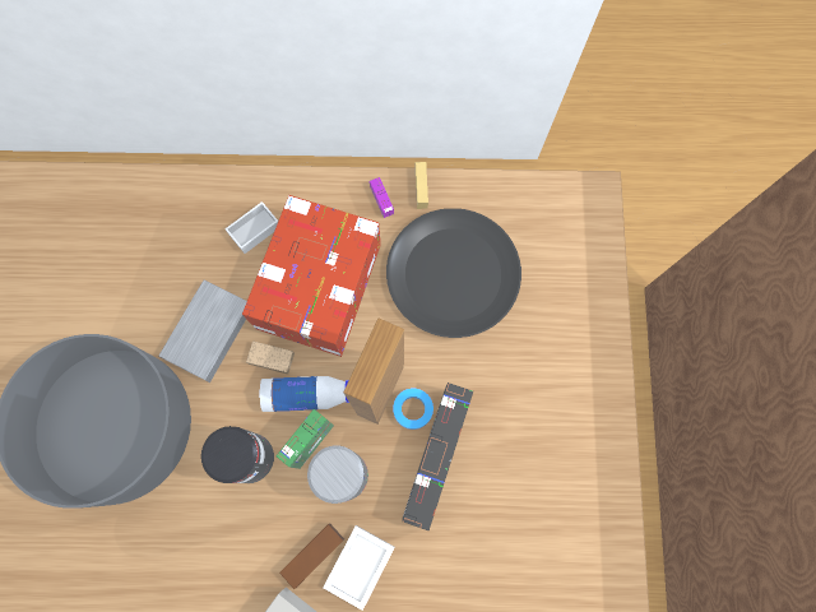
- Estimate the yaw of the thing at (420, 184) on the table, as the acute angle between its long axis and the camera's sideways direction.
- 87°
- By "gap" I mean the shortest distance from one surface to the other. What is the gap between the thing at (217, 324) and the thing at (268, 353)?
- 0.03 m
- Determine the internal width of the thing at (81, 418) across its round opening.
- 0.20 m
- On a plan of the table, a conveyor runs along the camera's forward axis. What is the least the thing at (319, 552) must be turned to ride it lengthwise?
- 44°
